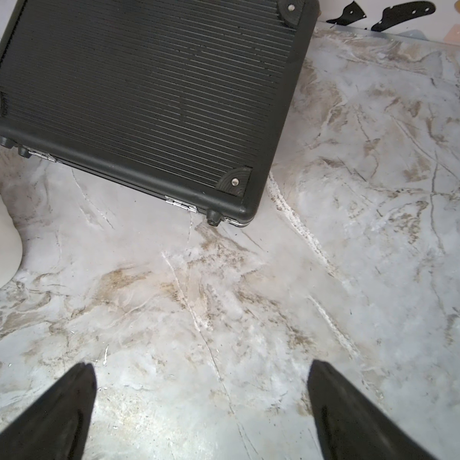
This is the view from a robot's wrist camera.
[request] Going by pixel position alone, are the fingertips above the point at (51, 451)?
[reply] yes
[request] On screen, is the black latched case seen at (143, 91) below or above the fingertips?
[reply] above
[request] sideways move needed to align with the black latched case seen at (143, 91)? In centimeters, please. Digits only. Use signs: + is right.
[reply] -5.8
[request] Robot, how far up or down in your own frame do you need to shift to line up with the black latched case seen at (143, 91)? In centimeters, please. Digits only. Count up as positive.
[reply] 8.7
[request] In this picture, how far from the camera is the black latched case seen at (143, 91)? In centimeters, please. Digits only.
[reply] 23.9
